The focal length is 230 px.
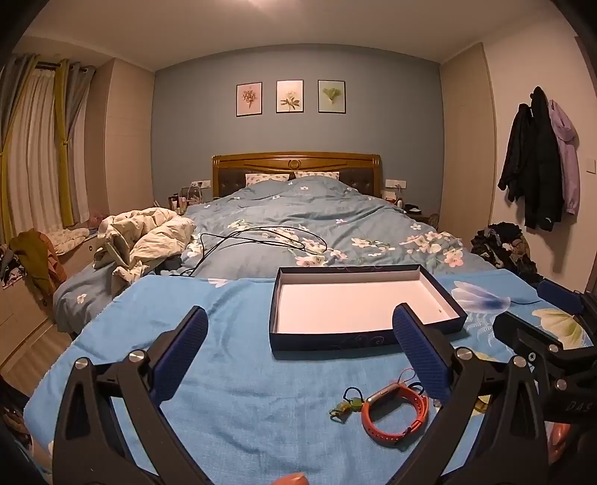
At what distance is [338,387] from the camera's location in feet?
0.714

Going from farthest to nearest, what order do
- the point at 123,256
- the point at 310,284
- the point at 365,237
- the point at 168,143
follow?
the point at 168,143 → the point at 365,237 → the point at 123,256 → the point at 310,284

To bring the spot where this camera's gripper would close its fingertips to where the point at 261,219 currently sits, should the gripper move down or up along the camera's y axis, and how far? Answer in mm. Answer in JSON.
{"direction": "up", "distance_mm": 138}

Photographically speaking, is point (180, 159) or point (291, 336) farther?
point (180, 159)

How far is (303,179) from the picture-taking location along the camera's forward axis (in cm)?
208.9

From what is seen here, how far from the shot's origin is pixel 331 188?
200.2cm

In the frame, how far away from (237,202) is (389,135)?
5.789ft

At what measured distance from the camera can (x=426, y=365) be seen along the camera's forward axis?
69 mm

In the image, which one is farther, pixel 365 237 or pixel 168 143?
pixel 168 143

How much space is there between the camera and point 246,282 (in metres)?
0.442

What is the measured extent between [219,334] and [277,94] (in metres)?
2.515

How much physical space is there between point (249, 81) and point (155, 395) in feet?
9.118

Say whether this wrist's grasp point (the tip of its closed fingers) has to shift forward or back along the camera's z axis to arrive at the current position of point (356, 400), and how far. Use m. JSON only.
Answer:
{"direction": "forward", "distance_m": 0.063}

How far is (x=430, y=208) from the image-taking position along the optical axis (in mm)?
2451

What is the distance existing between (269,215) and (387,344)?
939 mm

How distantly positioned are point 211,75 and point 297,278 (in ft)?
9.096

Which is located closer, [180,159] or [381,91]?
[381,91]

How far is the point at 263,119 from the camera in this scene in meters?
2.219

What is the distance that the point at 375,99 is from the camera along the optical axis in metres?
2.085

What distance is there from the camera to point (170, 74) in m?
1.999

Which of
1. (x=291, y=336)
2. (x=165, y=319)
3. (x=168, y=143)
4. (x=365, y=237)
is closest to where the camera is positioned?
(x=291, y=336)

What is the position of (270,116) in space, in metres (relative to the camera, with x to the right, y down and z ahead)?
(-0.315, -1.344, 2.211)

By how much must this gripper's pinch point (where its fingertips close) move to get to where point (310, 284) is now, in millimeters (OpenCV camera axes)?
(22, 49, 308)

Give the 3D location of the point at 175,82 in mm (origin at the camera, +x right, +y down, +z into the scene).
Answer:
(-1550, -1986, 2044)

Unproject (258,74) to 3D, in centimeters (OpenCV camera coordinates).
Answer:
(-46.3, -185.8, 204.0)

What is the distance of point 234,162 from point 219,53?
146.7 cm

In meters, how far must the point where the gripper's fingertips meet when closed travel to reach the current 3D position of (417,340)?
0.071
